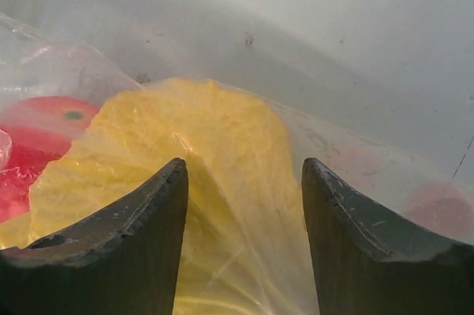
Can you see if the red fruit near (45, 121) is left of the fingertips?
=> yes
Ignoring left-right and up-down, how far ahead of the fingers along the gripper's pointing direction is the red fruit near (45, 121)? Answer in a sentence.
=> Along the tool axis, the red fruit near (45, 121) sits beyond the tool tip by 0.038 meters.
